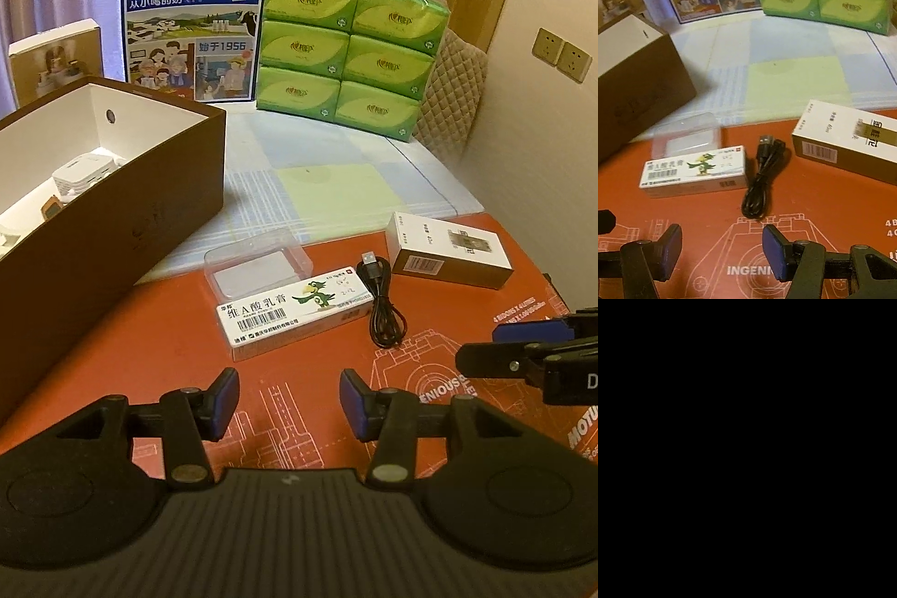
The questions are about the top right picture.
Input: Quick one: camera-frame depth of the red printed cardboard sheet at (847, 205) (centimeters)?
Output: Approximately 24.7 cm.
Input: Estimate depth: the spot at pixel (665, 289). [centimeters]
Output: Approximately 23.1 cm.
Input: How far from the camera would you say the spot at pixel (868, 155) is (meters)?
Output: Approximately 0.238 m.
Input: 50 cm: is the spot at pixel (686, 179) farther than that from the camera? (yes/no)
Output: No.
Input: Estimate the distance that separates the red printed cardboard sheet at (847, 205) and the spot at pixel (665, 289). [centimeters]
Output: Approximately 20.2 cm.
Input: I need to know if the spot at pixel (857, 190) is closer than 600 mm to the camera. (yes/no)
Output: Yes.
